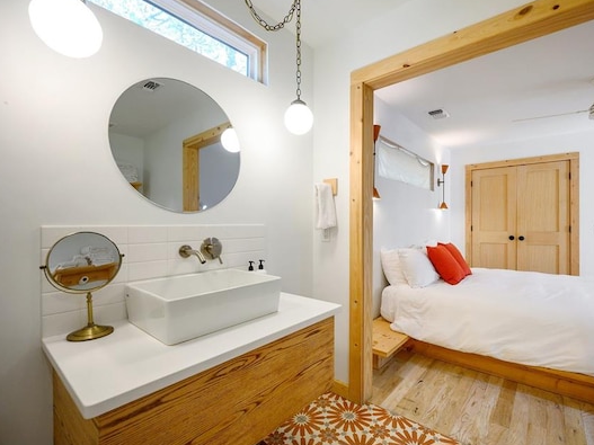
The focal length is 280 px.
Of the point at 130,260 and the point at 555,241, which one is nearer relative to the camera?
the point at 130,260

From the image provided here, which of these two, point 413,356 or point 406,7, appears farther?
point 413,356

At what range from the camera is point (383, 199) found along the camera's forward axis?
8.99 ft

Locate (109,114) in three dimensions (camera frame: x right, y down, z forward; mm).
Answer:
(-762, -446, 1204)

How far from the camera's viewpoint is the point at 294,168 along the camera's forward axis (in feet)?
6.38

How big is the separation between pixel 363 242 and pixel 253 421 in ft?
3.73

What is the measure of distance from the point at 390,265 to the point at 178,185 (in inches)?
81.0

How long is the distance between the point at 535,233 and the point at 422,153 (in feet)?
7.10

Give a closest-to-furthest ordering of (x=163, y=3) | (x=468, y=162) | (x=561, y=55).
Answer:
(x=163, y=3) → (x=561, y=55) → (x=468, y=162)

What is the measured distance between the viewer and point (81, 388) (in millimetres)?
695

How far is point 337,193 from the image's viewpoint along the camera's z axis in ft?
6.25

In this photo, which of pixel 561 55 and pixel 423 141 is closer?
pixel 561 55

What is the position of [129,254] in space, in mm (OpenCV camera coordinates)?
(-702, 134, 1231)

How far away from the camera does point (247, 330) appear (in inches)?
39.7

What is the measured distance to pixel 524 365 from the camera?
1931 millimetres

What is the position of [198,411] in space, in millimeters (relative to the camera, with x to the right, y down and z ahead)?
(-273, 539, 810)

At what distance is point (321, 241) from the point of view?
2.01 meters

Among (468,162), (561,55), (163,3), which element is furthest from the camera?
(468,162)

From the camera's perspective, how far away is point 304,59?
201 cm

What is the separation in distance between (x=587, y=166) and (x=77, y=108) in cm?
537

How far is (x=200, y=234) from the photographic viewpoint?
1.46m

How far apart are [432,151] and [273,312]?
3.72 meters

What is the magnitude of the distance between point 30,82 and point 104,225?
54 cm
